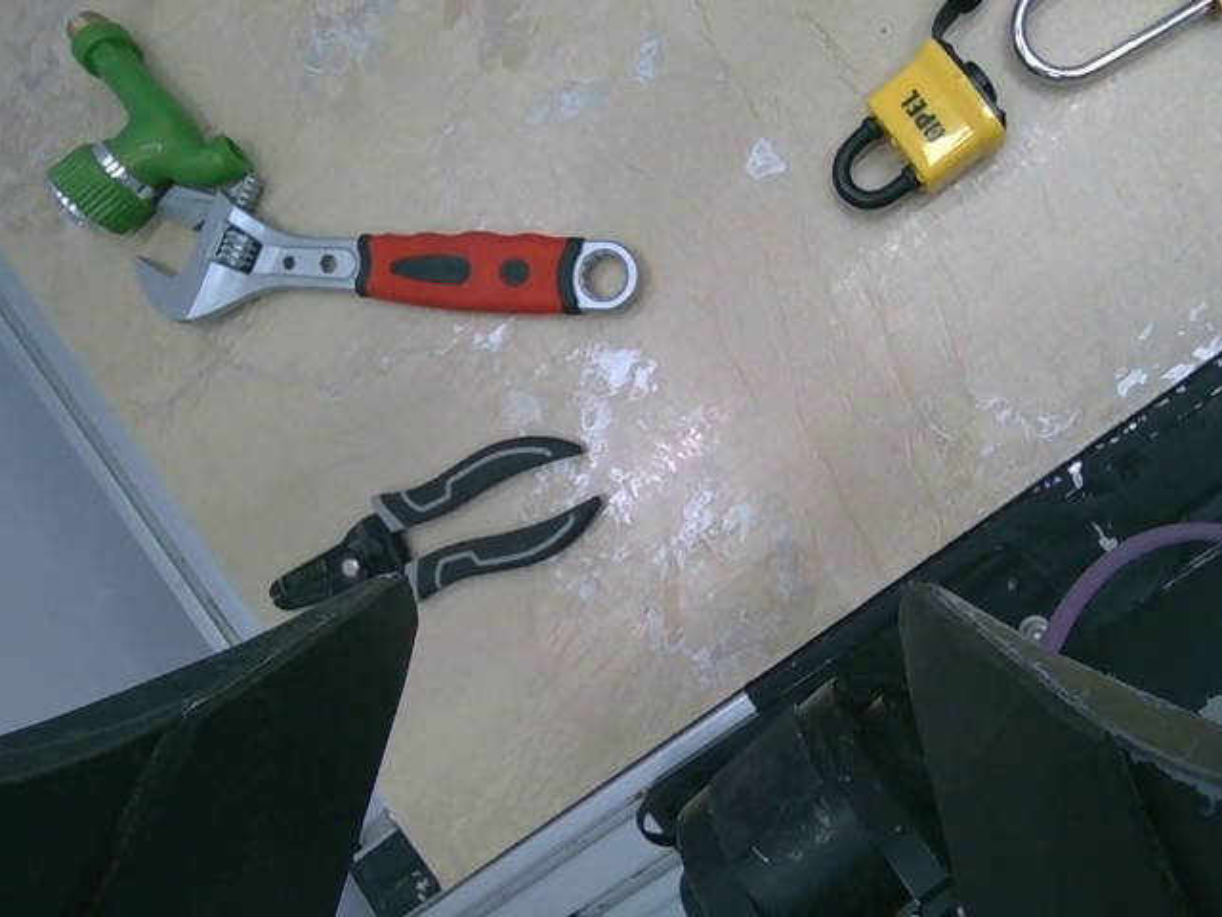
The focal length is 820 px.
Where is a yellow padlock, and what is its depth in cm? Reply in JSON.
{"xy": [936, 109], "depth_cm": 31.4}
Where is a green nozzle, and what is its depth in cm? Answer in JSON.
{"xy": [115, 172], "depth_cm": 38.3}
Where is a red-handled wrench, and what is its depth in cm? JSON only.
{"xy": [474, 272], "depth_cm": 36.5}
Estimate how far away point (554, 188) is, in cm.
37.2
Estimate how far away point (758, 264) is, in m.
0.36
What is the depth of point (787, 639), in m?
0.37
